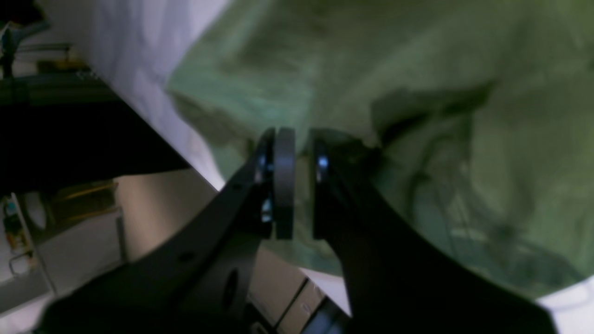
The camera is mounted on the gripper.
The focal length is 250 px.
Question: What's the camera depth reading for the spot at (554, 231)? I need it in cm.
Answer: approx. 10.5 cm

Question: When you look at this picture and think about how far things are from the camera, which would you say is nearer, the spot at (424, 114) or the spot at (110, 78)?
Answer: the spot at (424, 114)

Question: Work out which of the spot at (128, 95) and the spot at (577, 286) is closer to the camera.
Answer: the spot at (577, 286)

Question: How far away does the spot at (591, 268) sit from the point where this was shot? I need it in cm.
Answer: approx. 10.2 cm

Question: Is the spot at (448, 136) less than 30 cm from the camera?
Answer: yes

